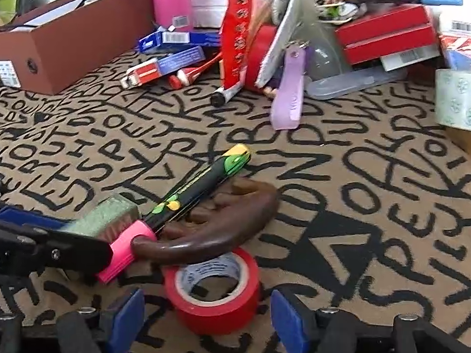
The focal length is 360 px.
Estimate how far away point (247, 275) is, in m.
0.176
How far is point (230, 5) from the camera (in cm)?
28.7
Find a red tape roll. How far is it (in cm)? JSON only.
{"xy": [222, 316], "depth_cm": 16.2}
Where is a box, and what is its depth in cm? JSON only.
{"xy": [67, 40], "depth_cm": 45.6}
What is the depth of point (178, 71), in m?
0.401
